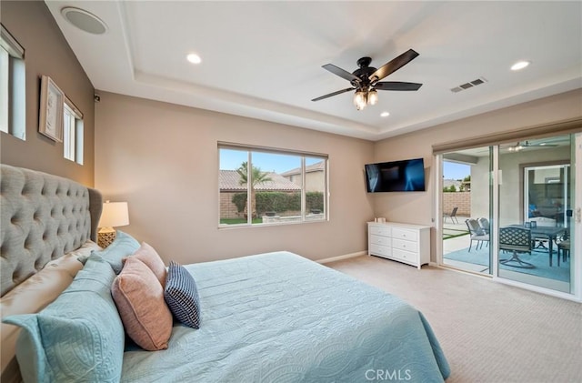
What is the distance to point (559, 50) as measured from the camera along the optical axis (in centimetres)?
229

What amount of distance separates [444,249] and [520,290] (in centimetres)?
120

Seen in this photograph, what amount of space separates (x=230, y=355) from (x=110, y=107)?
10.5ft

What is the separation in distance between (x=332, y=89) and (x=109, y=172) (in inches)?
119

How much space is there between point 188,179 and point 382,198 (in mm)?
4067

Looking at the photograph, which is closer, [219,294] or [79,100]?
[219,294]

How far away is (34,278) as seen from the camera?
1082mm

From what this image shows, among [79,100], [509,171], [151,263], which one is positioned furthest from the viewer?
[509,171]

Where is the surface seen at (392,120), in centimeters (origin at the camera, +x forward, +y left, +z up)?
(438, -191, 134)

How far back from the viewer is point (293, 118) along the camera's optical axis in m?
3.87

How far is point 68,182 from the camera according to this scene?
1.71m

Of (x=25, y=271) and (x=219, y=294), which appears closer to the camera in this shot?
(x=25, y=271)

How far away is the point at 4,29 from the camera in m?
1.18

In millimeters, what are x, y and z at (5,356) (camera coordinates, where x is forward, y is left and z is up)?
(717, 883, -508)

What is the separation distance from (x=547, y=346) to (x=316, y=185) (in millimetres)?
3521

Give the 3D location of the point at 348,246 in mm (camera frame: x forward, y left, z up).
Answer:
(4969, -1234, -1166)

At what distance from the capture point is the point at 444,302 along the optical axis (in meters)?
2.89

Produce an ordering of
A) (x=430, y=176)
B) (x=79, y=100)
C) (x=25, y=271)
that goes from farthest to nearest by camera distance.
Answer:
(x=430, y=176), (x=79, y=100), (x=25, y=271)

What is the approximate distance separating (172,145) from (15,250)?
2.38m

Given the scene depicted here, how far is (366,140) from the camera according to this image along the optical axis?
5332mm

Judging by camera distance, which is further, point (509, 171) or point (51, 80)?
point (509, 171)

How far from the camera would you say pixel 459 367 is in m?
1.83

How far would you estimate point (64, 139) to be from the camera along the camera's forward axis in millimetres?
1970
